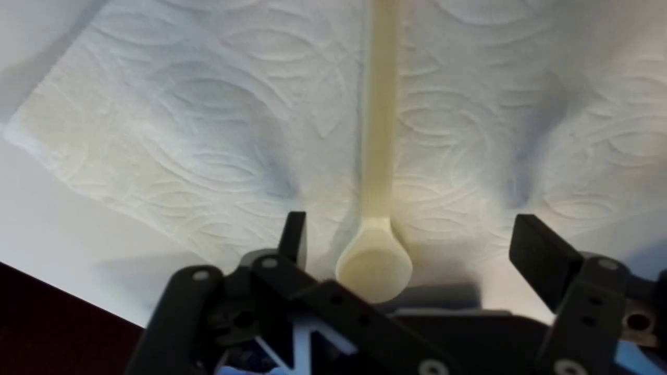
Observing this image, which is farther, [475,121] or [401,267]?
[401,267]

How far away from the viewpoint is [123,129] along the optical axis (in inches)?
5.54

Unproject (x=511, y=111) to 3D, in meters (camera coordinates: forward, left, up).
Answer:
(0.130, -0.060, 0.026)

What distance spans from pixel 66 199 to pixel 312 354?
13.8 centimetres

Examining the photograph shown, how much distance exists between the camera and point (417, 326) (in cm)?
9.1

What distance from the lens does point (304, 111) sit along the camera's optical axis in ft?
0.434

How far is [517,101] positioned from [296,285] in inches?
3.66

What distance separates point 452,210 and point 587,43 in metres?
0.080

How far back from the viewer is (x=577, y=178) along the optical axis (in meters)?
0.151

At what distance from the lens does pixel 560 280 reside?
0.126 m

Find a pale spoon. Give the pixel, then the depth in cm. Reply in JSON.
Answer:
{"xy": [379, 130], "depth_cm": 13.6}

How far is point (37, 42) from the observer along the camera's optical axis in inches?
4.64

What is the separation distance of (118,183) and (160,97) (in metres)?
0.053

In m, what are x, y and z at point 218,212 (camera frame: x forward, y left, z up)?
(0.173, 0.053, -0.011)

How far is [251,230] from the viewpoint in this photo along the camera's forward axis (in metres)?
0.181

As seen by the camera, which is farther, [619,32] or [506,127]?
[506,127]

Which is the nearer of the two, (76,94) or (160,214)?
(76,94)

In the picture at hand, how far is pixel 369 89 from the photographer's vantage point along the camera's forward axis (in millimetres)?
125
